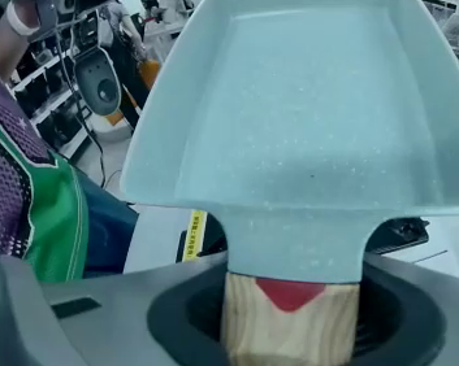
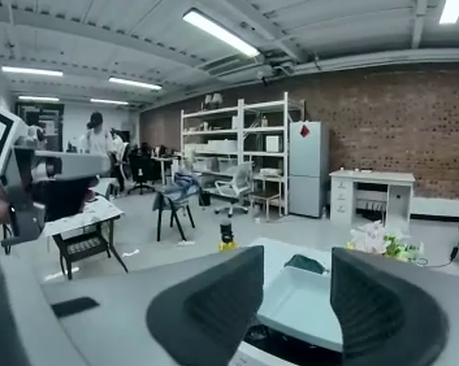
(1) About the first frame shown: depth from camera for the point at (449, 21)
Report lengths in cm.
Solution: 82.7
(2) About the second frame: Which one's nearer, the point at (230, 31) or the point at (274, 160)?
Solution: point at (230, 31)
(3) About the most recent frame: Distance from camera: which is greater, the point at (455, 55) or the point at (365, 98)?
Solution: point at (365, 98)
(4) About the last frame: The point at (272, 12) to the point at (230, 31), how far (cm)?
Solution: 63.9
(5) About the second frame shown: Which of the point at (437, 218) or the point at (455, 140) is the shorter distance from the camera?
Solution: point at (455, 140)
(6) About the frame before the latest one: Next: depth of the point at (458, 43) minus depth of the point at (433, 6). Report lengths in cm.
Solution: -16.6
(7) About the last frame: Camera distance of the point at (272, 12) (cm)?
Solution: 197.0
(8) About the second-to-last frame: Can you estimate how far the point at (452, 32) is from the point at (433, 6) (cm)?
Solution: 93.2
